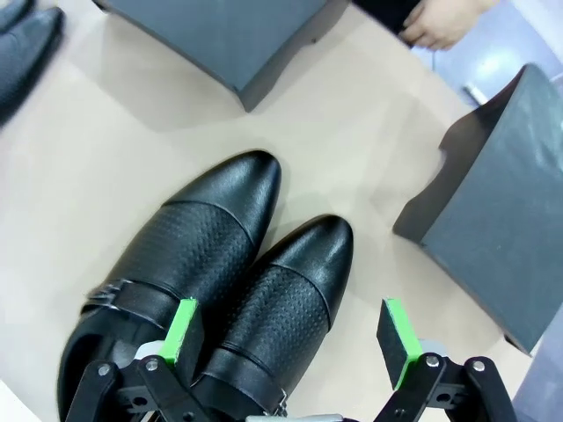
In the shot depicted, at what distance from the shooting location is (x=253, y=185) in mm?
233

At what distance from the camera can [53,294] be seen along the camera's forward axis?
0.230 metres

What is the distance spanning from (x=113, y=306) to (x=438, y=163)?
12.68 inches

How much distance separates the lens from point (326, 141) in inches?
11.43

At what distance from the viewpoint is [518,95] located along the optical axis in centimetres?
22.0

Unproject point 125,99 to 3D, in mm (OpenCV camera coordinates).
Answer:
(-150, -112, 265)

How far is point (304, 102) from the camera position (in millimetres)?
293

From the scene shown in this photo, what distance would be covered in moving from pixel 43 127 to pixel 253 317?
274 mm

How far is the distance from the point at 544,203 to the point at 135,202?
14.60 inches

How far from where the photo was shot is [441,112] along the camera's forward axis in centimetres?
32.0

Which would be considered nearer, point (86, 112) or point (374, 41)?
point (86, 112)

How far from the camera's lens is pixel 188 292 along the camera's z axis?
0.186 m

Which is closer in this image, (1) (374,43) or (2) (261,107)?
(2) (261,107)

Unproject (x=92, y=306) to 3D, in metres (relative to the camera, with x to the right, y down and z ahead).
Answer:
(-0.119, 0.056, 0.171)

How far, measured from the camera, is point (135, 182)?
25.8 cm

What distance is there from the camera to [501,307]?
0.230 metres

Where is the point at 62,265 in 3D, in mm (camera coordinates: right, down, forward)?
(-196, 43, 236)

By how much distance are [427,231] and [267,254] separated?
0.125 m

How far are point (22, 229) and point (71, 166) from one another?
81 mm

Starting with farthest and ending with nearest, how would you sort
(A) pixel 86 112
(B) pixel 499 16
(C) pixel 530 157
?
(B) pixel 499 16 → (A) pixel 86 112 → (C) pixel 530 157

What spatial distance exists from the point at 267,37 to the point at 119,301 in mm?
212

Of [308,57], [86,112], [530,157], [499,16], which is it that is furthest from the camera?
[499,16]

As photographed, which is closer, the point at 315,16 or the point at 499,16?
the point at 315,16
